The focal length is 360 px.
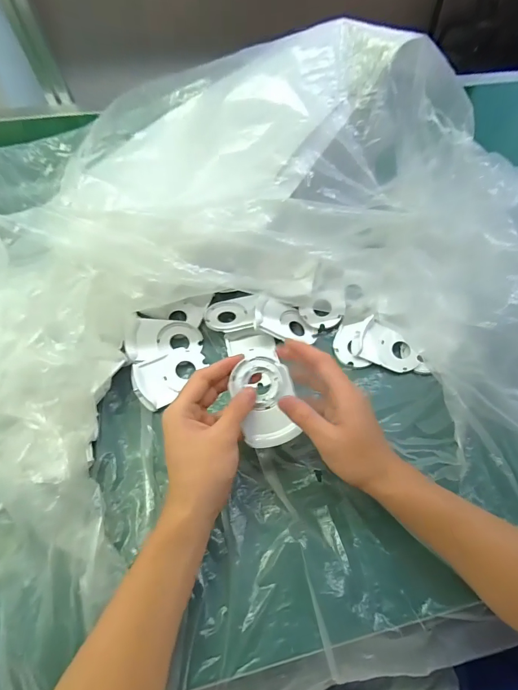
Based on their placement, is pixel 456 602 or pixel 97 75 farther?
pixel 97 75

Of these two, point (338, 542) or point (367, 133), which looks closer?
point (338, 542)

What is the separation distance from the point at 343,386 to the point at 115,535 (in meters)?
0.25

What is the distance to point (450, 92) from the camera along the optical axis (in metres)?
0.41

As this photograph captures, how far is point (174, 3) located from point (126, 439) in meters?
1.22

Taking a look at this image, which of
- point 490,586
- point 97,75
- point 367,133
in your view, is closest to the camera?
point 490,586

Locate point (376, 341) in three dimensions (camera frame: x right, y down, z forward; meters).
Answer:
(0.147, 0.000, 0.437)

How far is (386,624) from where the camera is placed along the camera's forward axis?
27.5 centimetres

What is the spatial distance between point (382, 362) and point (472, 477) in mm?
161

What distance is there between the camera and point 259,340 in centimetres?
45.2

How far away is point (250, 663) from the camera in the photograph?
0.885 feet

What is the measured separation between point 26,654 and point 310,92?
57.8cm

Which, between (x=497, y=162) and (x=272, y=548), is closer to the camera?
(x=272, y=548)

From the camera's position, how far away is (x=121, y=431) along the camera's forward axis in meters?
0.40

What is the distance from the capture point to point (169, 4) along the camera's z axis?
111.8cm

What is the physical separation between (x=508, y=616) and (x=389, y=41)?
565 millimetres

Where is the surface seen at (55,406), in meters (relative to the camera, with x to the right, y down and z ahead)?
(-0.180, 0.060, 0.342)

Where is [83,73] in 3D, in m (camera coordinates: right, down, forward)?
(-0.473, -0.733, 1.193)

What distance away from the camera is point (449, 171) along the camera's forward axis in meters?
0.43

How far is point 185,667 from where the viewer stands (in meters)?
0.27

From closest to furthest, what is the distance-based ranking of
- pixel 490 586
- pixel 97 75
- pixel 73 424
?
pixel 490 586 < pixel 73 424 < pixel 97 75

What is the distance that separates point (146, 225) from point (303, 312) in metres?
0.20

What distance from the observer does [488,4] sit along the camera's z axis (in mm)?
1379
